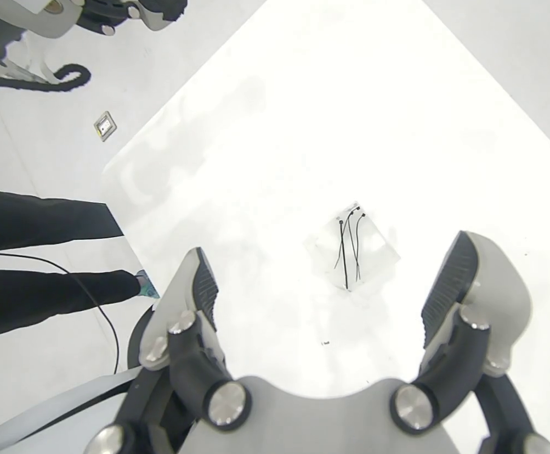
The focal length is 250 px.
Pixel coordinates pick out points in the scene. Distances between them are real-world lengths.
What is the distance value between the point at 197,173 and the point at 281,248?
0.193 meters

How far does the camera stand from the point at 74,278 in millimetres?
819

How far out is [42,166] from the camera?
70.15 inches

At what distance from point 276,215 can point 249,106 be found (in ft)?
0.587

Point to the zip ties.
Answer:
(341, 251)

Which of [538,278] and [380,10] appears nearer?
[538,278]

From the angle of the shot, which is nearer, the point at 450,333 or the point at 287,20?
the point at 450,333

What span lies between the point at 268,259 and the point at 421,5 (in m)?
0.414

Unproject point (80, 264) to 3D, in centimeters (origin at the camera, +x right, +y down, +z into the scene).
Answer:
(-103.2, 21.2, 158.0)

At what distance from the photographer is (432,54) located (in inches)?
11.70

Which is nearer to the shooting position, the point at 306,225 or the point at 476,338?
the point at 476,338

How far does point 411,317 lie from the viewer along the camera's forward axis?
298 mm

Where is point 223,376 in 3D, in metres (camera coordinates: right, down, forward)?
(-0.013, 0.041, 0.070)

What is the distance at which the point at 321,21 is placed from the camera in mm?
361

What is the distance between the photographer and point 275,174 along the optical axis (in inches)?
15.06

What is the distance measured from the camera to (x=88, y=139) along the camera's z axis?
1.617m

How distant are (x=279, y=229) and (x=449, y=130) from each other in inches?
10.71

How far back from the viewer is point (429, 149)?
295 mm

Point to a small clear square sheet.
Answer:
[375, 260]
